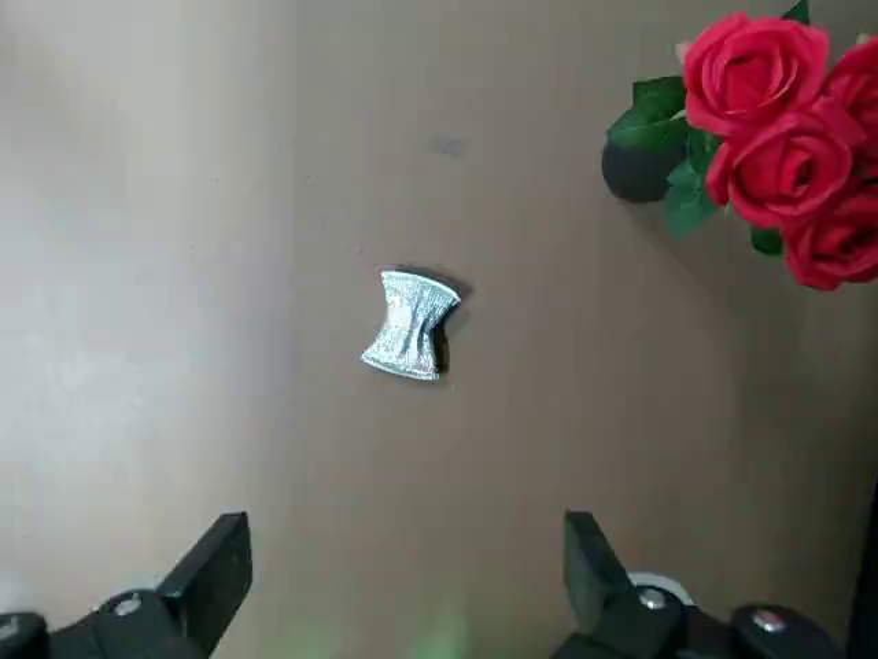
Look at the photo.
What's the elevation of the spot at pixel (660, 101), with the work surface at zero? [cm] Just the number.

27.8

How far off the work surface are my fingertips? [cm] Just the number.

48.2

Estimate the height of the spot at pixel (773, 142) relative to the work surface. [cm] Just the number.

35.8

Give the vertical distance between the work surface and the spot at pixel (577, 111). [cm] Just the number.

0.0

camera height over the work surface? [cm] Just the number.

62.8

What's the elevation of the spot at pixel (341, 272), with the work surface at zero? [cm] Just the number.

0.0

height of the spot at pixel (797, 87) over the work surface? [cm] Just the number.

36.2

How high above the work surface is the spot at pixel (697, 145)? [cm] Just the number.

29.4

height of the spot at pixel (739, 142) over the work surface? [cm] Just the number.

35.0

